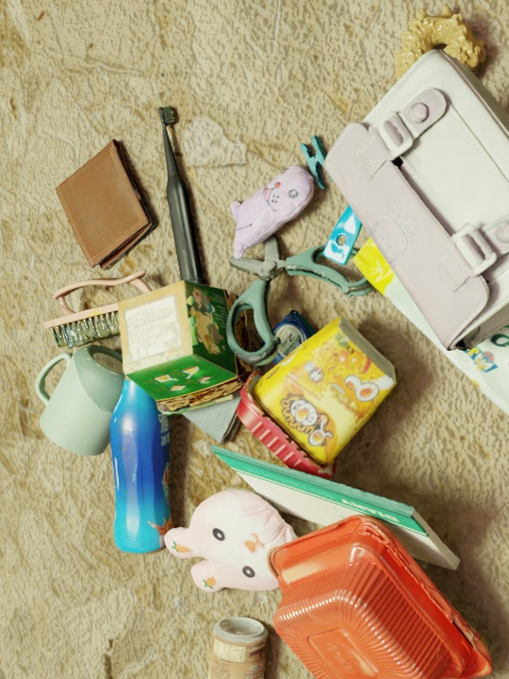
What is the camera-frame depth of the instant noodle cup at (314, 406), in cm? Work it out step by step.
Edge pixels: (367, 340), (267, 447)
Real size across the view ≈ 13.8 cm
Size in the image = √((367 - 267)² + (447 - 340)²) = 146 px
Focal length ≈ 860 px
Distance = focal length · real size / size in the image = 860 · 13.8 / 146 = 81.3 cm
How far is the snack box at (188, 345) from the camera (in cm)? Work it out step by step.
Edge pixels: (167, 285), (191, 408)
Real size across the view ≈ 12.6 cm
Size in the image = √((191 - 167)² + (408 - 285)²) = 125 px
Distance = focal length · real size / size in the image = 860 · 12.6 / 125 = 86.7 cm
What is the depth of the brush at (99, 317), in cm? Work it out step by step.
Edge pixels: (44, 323), (150, 289)
Real size across the view ≈ 12.9 cm
Size in the image = √((150 - 44)² + (323 - 289)²) = 111 px
Distance = focal length · real size / size in the image = 860 · 12.9 / 111 = 99.9 cm
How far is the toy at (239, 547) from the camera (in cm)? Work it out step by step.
Edge pixels: (163, 537), (297, 537)
Real size across the view ≈ 14.0 cm
Size in the image = 297 - 163 = 134 px
Distance = focal length · real size / size in the image = 860 · 14.0 / 134 = 89.9 cm
